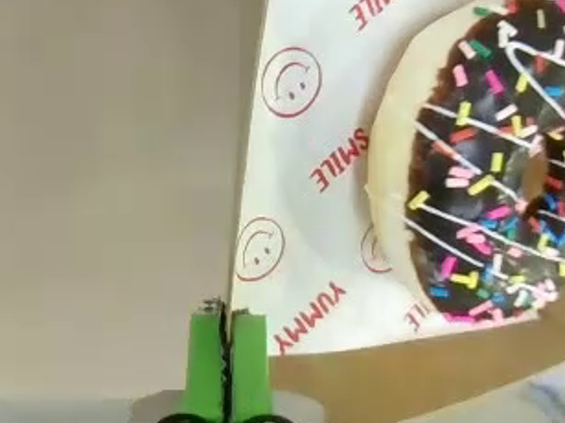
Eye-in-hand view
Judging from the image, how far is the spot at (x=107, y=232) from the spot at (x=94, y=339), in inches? 4.1
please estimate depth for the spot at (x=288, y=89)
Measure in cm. 16.3
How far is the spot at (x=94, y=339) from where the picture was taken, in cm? 52.0
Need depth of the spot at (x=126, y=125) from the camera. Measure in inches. 17.3
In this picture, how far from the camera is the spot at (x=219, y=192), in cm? 48.1
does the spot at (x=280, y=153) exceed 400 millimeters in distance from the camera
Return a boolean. false
